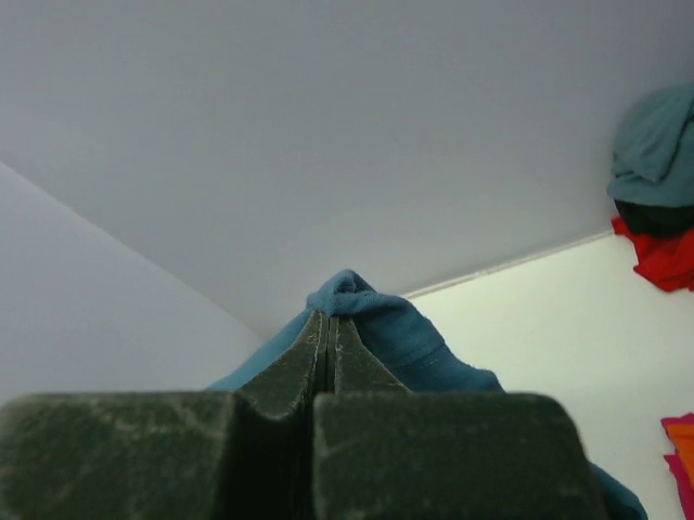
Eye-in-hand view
Of the two, the point at (621, 98) and the point at (401, 473), which one is farther back?
Answer:
The point at (621, 98) lies farther out.
Distance of the point at (225, 210) from the lens?
Answer:
About 840 millimetres.
At what distance from the camera does the point at (253, 287) appear?
Answer:
1012 millimetres.
Estimate the distance from the camera to the point at (622, 320).
Answer:
601 millimetres or so.
What is the distance between the camera and the point at (405, 219)?
Answer:
Approximately 781 millimetres.
How far is the point at (73, 166) from me, looking through this camera?
Answer:
Close to 815 millimetres.
What is the Euclidean distance between the point at (401, 473) and the point at (622, 320)?
Answer:
692 millimetres or so.
